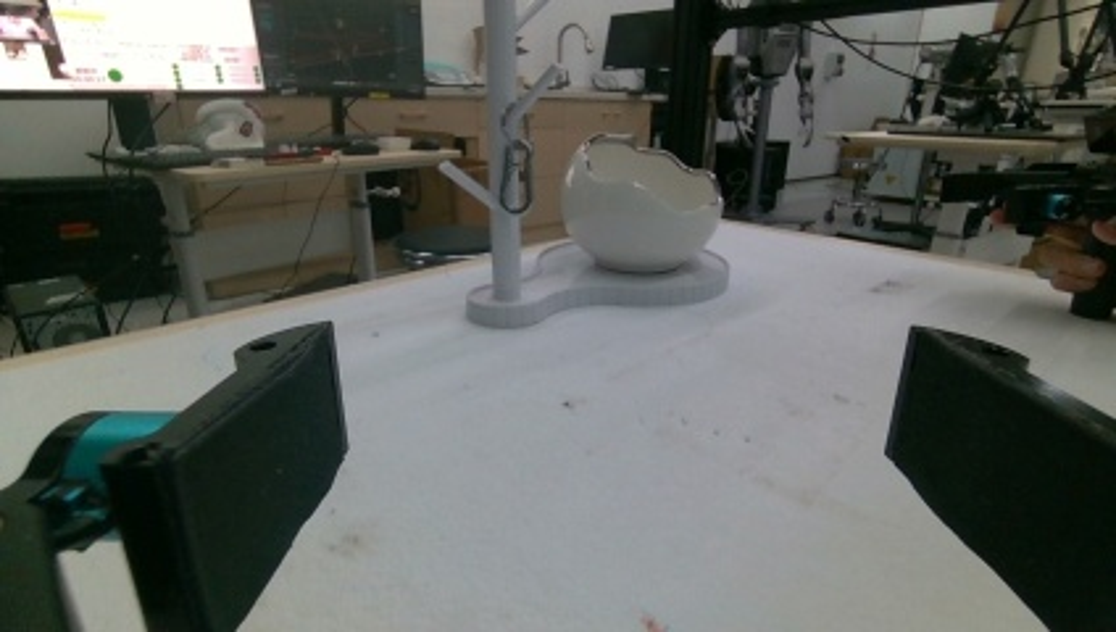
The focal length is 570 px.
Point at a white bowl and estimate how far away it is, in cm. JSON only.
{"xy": [640, 204], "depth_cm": 42.6}
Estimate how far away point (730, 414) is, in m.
0.289
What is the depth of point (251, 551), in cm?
6.5
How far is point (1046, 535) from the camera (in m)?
0.065
